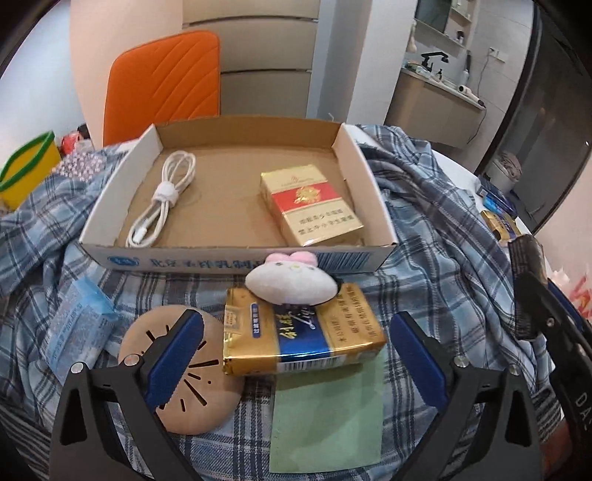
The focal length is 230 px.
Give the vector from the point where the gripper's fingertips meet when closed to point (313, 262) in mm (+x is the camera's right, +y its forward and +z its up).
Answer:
(11, 0, 26)

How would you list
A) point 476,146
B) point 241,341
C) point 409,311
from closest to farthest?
point 241,341 < point 409,311 < point 476,146

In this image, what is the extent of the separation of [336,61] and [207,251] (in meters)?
1.383

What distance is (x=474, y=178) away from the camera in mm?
326

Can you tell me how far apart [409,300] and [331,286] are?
8.3 cm

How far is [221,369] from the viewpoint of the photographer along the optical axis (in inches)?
4.29

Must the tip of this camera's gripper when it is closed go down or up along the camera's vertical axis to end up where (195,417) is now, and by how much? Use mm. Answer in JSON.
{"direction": "down", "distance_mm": 58}

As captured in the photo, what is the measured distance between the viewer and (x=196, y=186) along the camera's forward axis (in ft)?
0.693

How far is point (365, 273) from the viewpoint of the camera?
0.166 m

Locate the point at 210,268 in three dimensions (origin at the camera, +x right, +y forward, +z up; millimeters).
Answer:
(-58, 150, -15)

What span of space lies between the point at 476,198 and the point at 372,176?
0.254 m

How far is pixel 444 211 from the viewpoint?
197 mm

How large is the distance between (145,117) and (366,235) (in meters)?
0.588

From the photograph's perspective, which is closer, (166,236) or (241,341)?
(241,341)

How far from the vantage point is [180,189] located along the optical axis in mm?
192

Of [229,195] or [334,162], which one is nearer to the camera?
[229,195]

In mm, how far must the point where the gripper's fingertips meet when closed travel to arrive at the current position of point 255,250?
41

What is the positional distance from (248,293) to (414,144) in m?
0.348

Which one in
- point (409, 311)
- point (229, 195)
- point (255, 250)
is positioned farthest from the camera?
point (229, 195)

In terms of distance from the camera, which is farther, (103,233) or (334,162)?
(334,162)

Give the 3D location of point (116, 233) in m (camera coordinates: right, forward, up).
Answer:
(-0.168, 0.165, 0.013)

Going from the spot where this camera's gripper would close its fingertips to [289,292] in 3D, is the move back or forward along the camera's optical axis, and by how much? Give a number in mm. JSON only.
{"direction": "back", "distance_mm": 18}

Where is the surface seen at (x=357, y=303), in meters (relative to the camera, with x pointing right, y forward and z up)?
(0.038, 0.131, -0.034)

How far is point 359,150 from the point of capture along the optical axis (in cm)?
20.7

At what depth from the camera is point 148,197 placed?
0.648 ft

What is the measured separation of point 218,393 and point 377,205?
0.170 m

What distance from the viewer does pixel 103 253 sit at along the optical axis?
12.7cm
